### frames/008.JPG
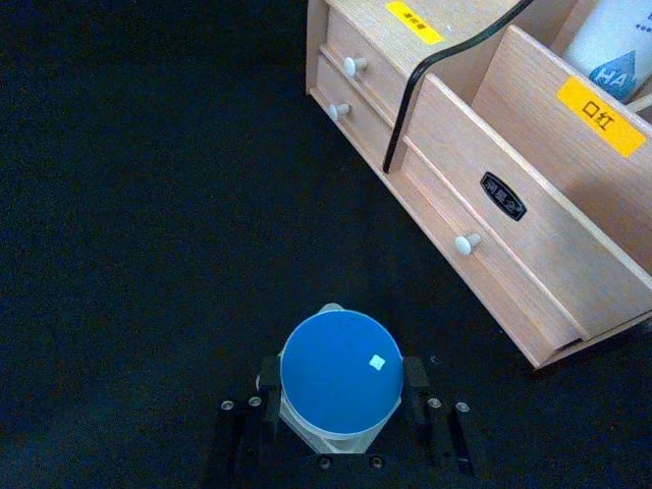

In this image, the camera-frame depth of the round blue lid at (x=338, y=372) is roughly 153 mm.
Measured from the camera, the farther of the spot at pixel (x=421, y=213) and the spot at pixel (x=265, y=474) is the spot at pixel (x=421, y=213).
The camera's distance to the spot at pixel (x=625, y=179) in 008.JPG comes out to 207 mm.
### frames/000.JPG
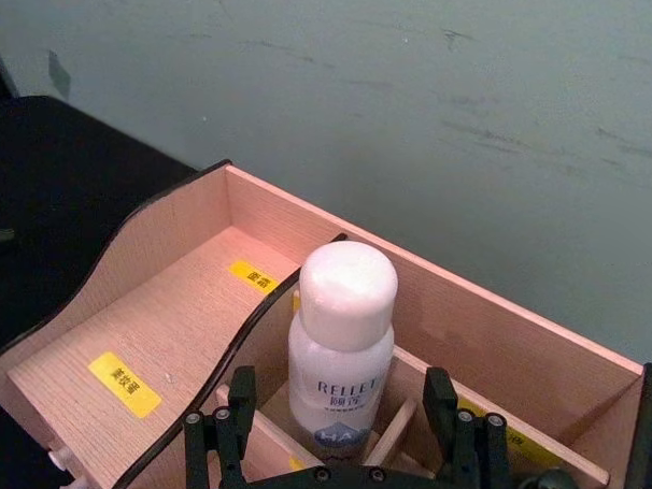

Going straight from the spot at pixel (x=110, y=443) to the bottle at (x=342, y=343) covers 139 mm.
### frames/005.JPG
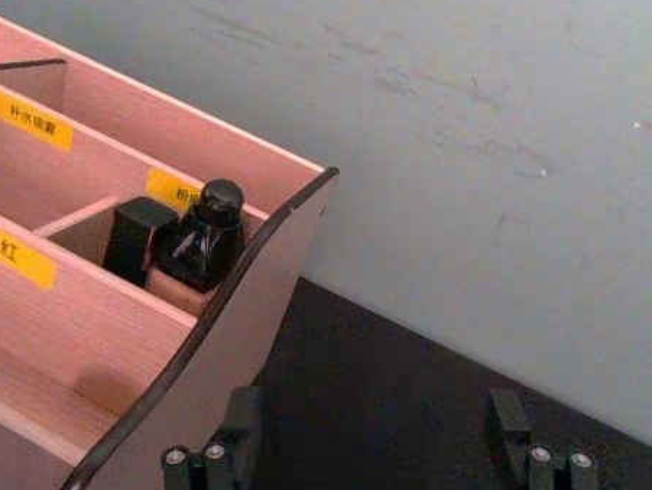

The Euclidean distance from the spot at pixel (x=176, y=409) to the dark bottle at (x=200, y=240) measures 62 mm.
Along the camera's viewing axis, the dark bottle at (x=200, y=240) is 220 mm out.
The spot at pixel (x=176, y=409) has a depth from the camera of 208 mm.
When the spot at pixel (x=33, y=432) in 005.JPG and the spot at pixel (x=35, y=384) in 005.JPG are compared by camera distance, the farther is the spot at pixel (x=35, y=384) in 005.JPG.
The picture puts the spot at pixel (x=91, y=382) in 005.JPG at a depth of 234 mm.
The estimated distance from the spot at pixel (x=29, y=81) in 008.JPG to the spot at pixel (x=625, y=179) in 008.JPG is 428 mm.
